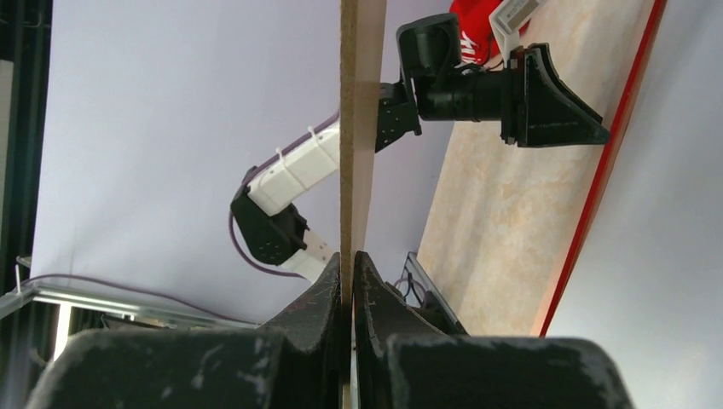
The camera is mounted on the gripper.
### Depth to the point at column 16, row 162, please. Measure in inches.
69.0

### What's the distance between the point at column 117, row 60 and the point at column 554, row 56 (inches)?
35.4

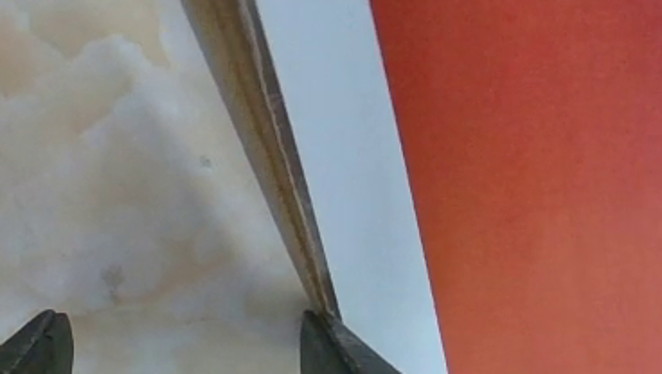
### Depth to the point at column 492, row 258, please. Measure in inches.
5.8

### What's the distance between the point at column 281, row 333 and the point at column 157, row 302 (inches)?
1.0

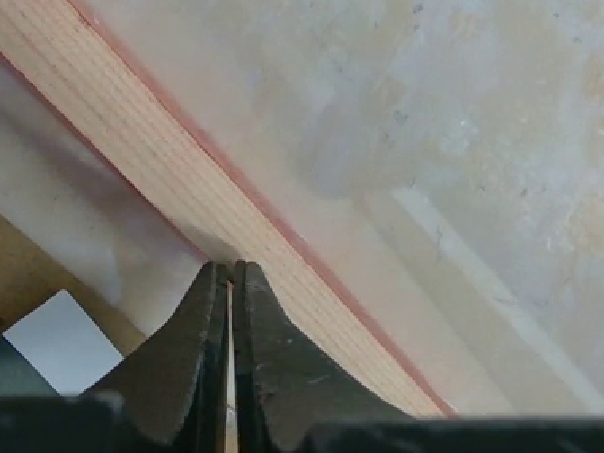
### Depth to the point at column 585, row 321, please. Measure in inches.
9.7

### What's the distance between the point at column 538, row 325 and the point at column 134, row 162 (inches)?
6.1

